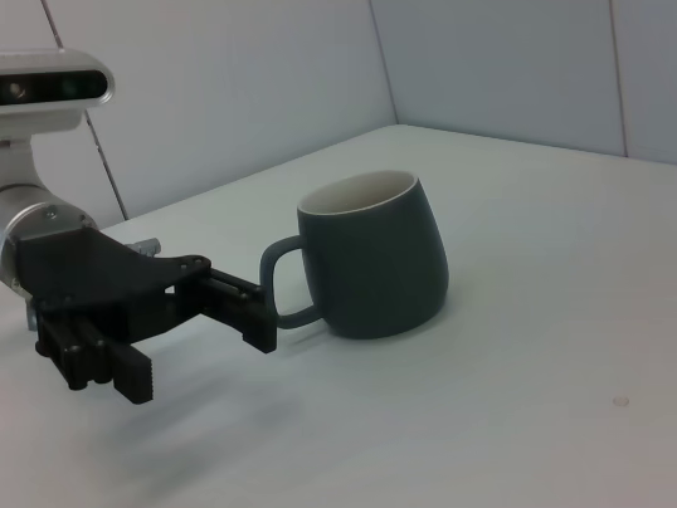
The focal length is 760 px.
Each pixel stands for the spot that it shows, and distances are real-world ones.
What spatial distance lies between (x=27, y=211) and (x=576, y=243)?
36.3 centimetres

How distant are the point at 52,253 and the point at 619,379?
301mm

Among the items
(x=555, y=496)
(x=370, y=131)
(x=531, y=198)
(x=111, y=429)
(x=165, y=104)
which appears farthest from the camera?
(x=370, y=131)

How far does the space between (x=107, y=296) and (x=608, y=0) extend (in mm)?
474

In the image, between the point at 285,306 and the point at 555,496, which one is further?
the point at 285,306

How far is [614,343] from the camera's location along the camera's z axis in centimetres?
41.7

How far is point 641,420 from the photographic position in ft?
1.17

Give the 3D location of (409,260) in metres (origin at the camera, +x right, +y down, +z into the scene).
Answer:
(0.044, 0.004, 0.469)

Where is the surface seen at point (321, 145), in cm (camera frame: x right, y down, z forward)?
(-2.2, -14.1, 98.6)

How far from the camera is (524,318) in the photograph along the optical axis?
0.46 metres

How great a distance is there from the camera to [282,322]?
0.50 metres

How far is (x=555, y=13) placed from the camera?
2.232ft

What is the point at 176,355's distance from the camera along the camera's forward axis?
531mm

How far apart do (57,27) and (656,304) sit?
0.67 metres

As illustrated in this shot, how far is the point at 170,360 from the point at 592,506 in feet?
1.00

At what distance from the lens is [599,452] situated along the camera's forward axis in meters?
0.34

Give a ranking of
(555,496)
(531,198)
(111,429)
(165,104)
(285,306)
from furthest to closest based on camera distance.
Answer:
(165,104)
(531,198)
(285,306)
(111,429)
(555,496)

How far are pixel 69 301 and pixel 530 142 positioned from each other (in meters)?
0.55

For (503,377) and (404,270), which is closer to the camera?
(503,377)

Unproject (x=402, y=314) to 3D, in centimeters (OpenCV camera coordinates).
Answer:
(4.0, 3.8, 47.6)

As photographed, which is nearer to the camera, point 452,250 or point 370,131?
point 452,250

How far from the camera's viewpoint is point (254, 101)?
93.0 cm

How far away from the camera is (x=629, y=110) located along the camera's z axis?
65.4 centimetres
